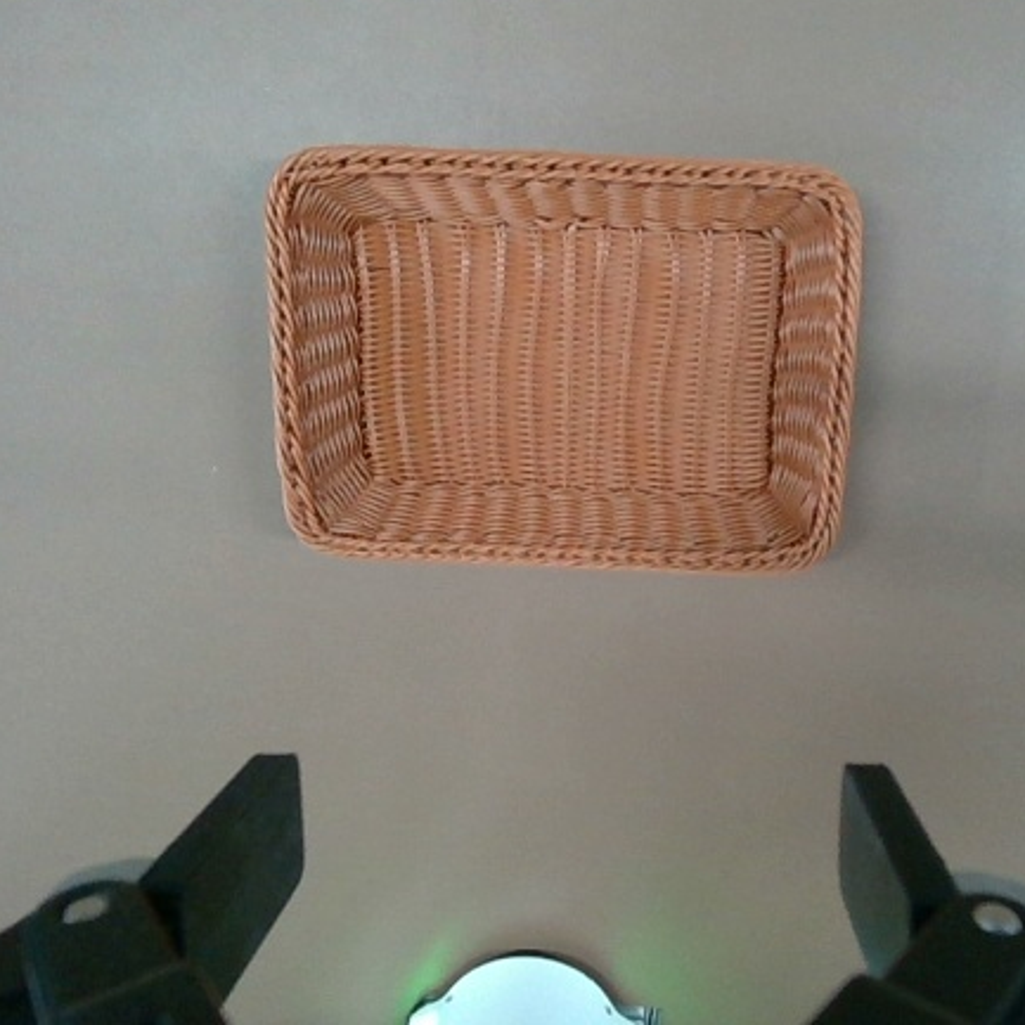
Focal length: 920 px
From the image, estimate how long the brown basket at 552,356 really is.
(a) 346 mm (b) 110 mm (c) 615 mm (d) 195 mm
(a) 346 mm
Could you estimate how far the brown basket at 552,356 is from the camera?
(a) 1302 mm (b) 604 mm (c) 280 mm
(b) 604 mm
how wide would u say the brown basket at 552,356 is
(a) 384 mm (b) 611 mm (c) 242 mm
(c) 242 mm
